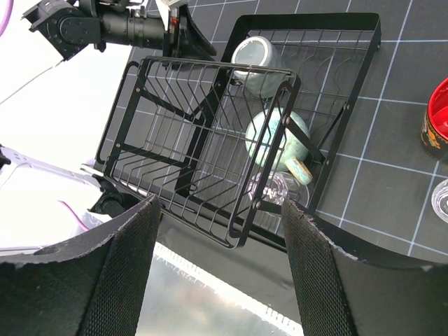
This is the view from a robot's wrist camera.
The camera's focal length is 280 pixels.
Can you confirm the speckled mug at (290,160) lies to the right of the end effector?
Yes
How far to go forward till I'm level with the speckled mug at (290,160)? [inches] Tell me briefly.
Still 8.1 in.
